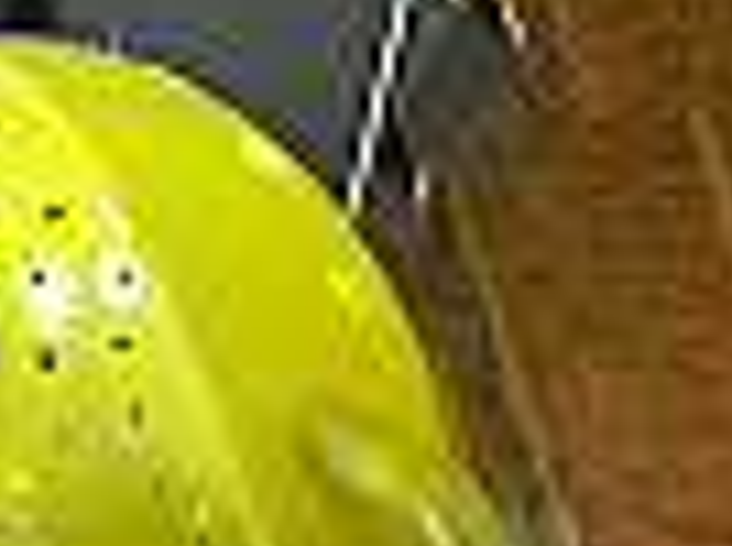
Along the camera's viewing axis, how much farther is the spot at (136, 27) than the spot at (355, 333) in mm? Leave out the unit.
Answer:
348
